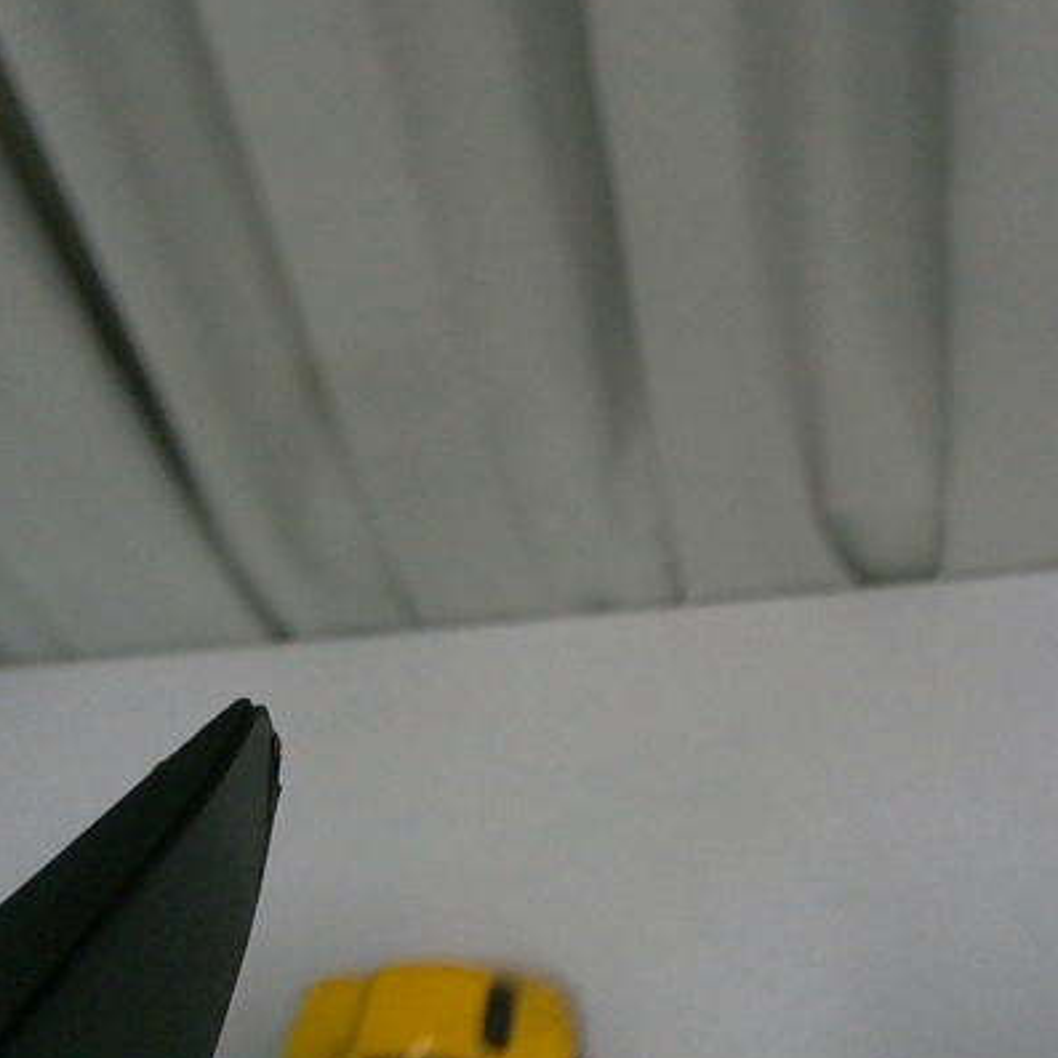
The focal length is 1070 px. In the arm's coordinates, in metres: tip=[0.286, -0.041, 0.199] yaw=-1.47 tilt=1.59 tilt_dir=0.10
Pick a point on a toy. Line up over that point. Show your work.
Toy: at (433, 1035)
Spot straight below the gripper: below the image
Gap right in the image: about -0.106 m
Gap up in the image: about 0.133 m
Image right, in the arm's axes = (cos(yaw), sin(yaw)) = (cos(-1.47), sin(-1.47)) = (0.101, -0.995)
Image up, in the arm's axes = (-sin(yaw), cos(yaw)) = (0.995, 0.101)
Move = gap right * image right + gap up * image up = -0.106 * (0.101, -0.995) + 0.133 * (0.995, 0.101) = (0.122, 0.119) m
Goal = tip + move = (0.286, -0.041) + (0.122, 0.119) = (0.408, 0.078) m
Distance to move = sqrt(0.122^2 + 0.119^2) = 0.170 m
Lined up before the move (within 0.02 m)? 0.170 >= 0.02, so no
